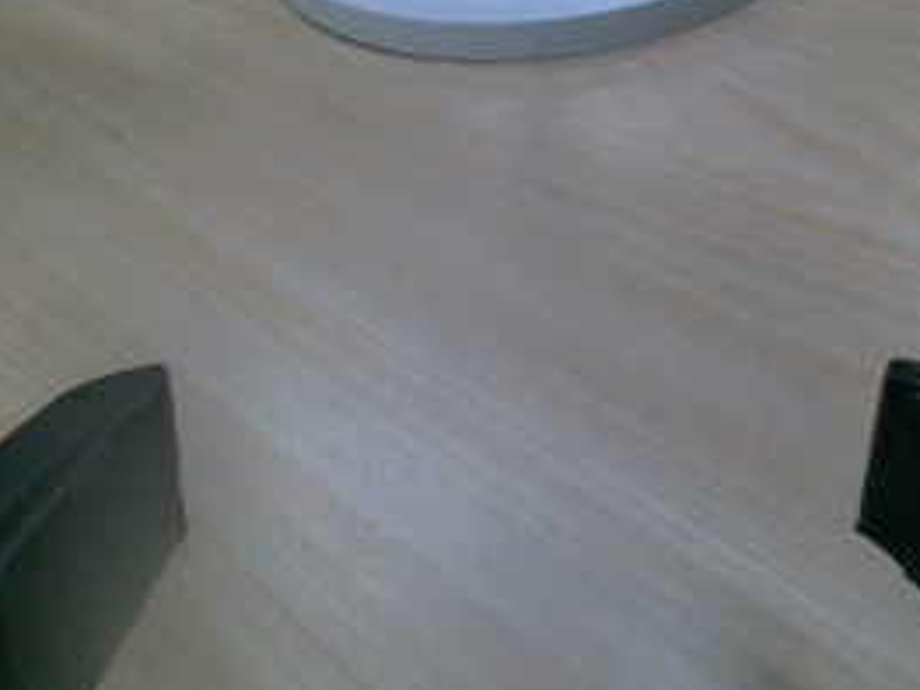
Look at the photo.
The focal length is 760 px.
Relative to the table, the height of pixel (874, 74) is 0.0cm.
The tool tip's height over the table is 3.8cm.
